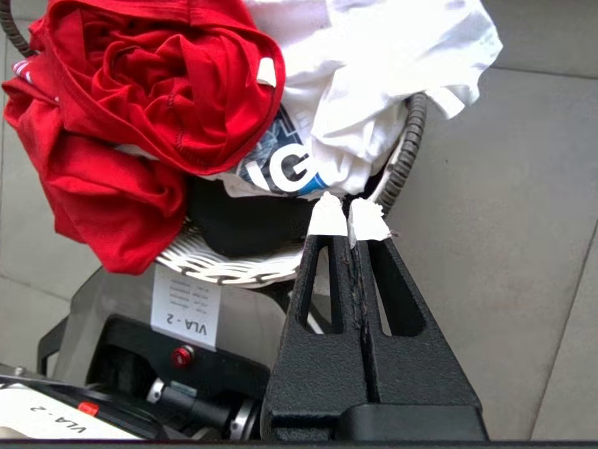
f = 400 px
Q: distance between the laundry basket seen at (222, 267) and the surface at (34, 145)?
Somewhere around 21.2 cm.
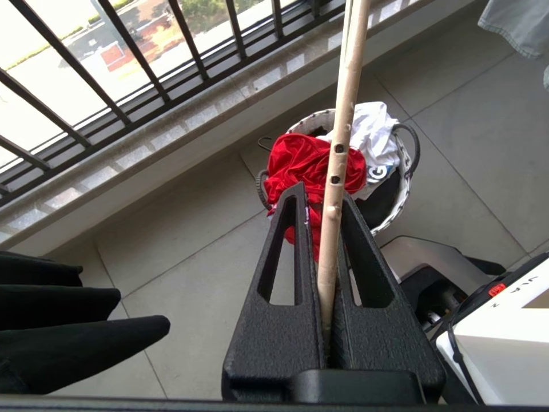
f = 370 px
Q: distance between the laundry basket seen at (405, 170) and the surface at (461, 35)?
Somewhere around 82.2 cm.
